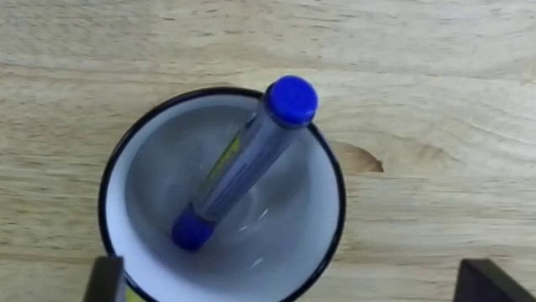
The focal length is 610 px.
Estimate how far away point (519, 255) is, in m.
0.337
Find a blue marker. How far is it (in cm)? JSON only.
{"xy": [285, 111], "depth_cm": 20.4}
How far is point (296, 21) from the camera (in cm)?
30.4
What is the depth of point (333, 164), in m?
0.234
